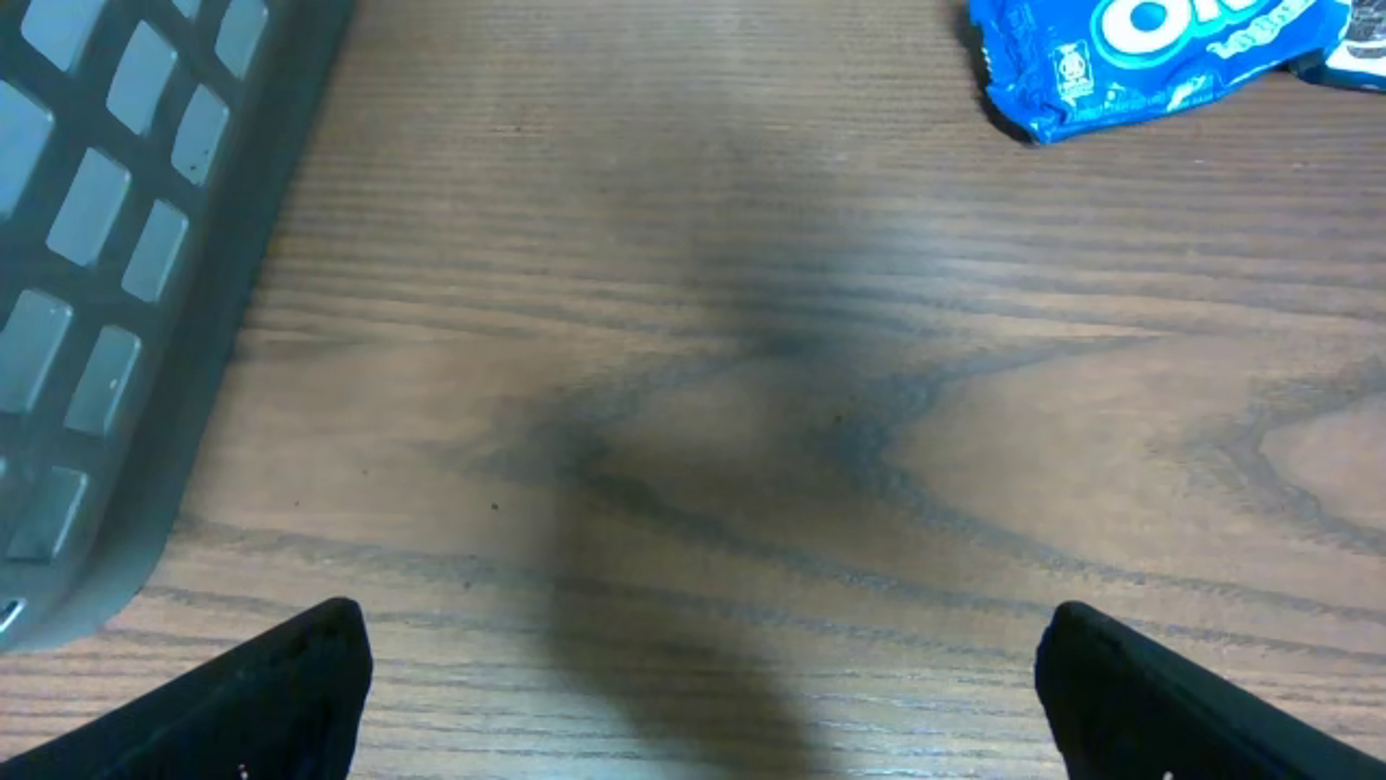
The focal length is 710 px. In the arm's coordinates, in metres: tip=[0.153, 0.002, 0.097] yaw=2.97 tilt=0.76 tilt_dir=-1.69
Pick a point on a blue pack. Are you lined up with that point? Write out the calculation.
Blue pack: pixel (1099, 63)
Going straight down, the gripper lands at: (713, 625)
Error right in the picture ≈ 0.121 m
Error up in the picture ≈ 0.167 m
Picture right, in the arm's axes = (cos(yaw), sin(yaw)) = (cos(2.97), sin(2.97)) = (-0.985, 0.171)
Picture up, in the arm's axes = (-sin(yaw), cos(yaw)) = (-0.171, -0.985)
Move = error right * picture right + error up * picture up = 0.121 * (-0.985, 0.171) + 0.167 * (-0.171, -0.985) = (-0.148, -0.144) m
New position = tip + move = (0.153, 0.002) + (-0.148, -0.144) = (0.005, -0.142) m
Length of the move = sqrt((-0.148)^2 + (-0.144)^2) = 0.206 m
Lined up (within 0.02 m)? 0.206 >= 0.02, so no
